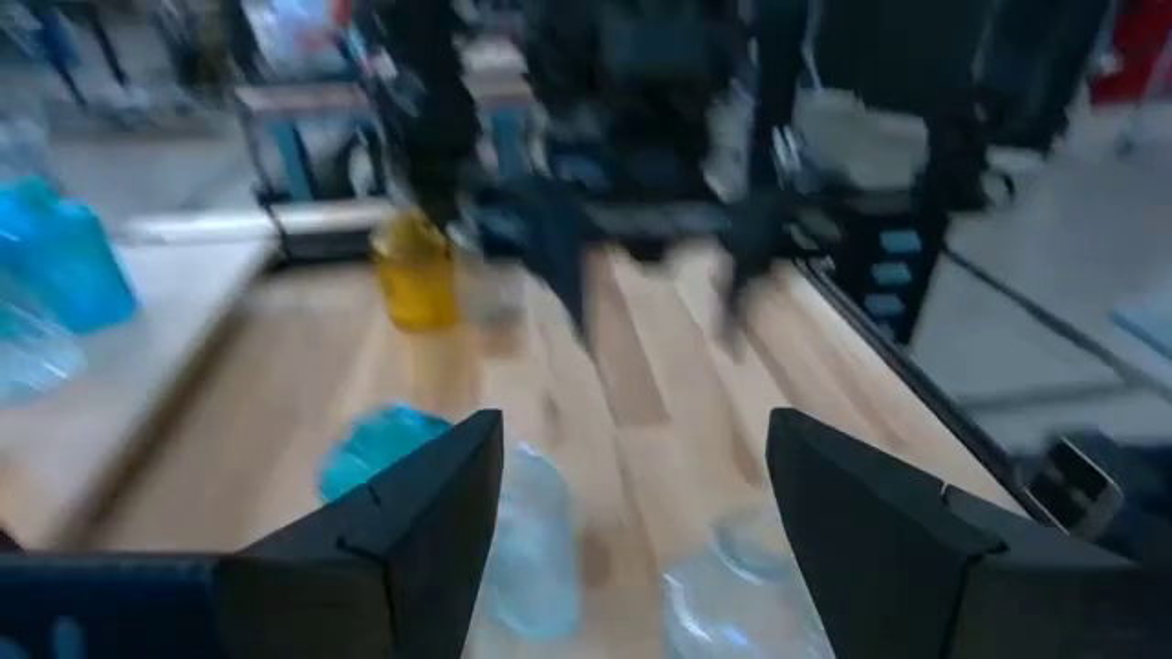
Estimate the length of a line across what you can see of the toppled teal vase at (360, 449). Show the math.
Actual size ≈ 5.2 cm
Edges: (321, 475), (421, 412)
Apparent size = sqrt((421 - 321)^2 + (475 - 412)^2) = 118 px
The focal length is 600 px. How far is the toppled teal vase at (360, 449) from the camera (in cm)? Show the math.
Distance = focal length * actual size / apparent size = 600 * 5.2 / 118 = 26.4 cm
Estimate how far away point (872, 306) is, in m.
0.73
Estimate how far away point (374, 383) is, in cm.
46.5
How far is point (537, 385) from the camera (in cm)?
45.7
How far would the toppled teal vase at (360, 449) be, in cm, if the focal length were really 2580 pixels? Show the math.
Distance = focal length * actual size / apparent size = 2580 * 5.2 / 118 = 113.7 cm
